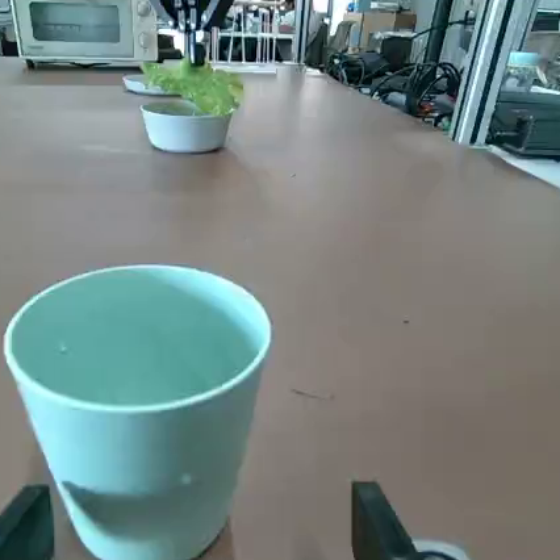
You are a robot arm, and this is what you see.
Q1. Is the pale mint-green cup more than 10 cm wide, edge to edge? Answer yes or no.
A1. no

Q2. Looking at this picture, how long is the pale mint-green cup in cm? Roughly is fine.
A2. 10 cm

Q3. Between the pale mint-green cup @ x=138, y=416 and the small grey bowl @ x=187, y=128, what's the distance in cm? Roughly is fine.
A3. 55 cm

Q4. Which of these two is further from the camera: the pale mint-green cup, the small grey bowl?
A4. the small grey bowl

